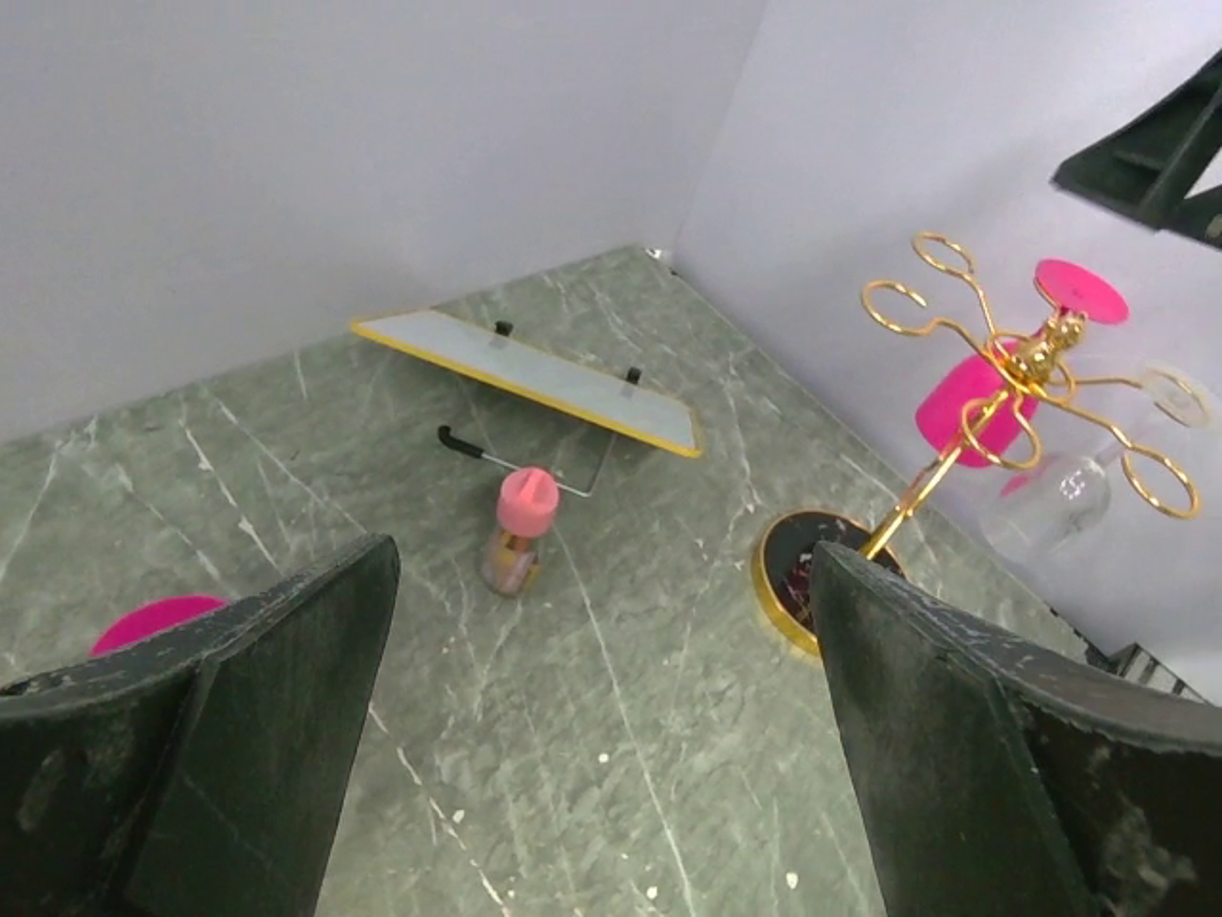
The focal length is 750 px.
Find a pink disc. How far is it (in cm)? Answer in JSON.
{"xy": [1066, 285], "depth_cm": 55.6}
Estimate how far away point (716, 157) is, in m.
0.907
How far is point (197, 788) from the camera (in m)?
0.082
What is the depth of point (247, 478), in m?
0.623
